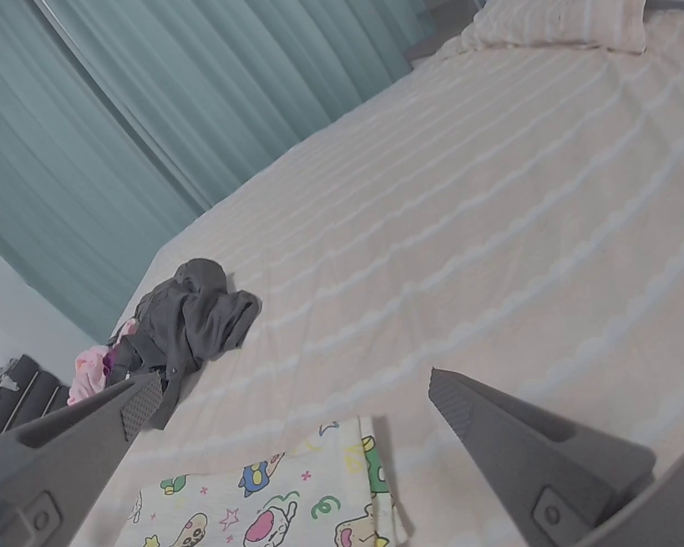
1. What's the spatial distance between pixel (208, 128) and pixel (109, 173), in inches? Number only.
25.5
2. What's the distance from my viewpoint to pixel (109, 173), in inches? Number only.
46.8
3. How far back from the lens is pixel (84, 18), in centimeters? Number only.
69.1
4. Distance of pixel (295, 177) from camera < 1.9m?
Yep
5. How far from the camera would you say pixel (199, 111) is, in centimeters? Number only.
117.2
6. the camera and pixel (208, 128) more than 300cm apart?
Nope
